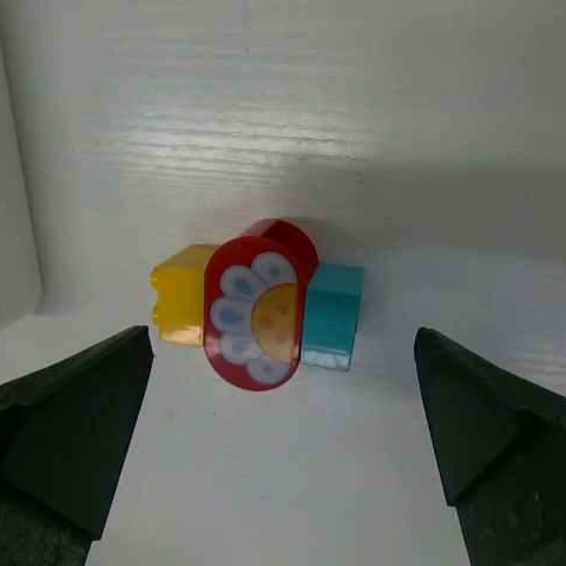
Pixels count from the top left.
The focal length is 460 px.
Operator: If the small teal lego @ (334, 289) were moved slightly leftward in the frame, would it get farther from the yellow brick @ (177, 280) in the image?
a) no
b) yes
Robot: a)
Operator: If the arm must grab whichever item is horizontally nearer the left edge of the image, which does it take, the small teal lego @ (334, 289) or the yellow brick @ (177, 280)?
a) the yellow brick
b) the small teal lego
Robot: a)
